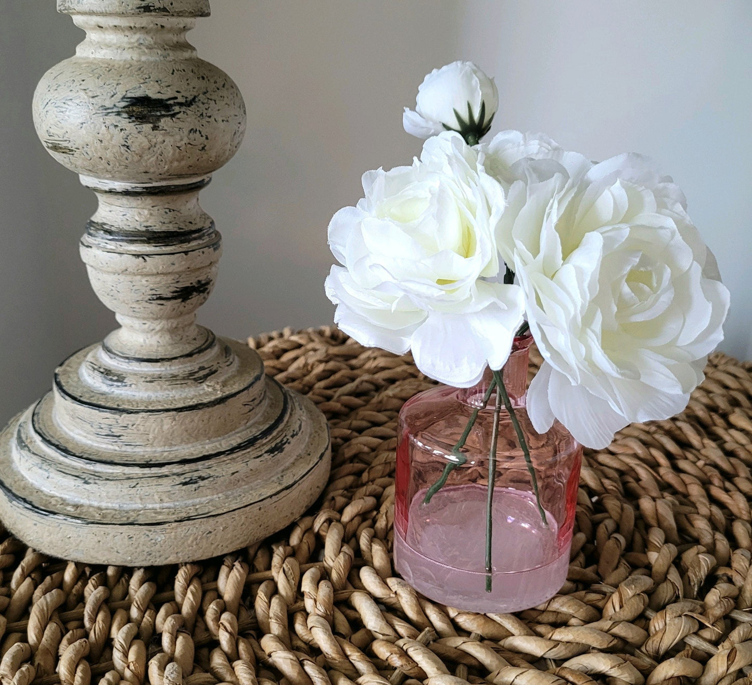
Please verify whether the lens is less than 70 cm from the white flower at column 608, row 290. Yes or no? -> Yes
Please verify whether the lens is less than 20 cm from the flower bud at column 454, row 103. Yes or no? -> No
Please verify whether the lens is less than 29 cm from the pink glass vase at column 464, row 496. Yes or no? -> No
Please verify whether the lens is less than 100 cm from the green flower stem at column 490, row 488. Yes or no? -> Yes
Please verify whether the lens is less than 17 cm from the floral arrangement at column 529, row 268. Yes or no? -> No
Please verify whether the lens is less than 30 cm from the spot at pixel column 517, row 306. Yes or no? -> No
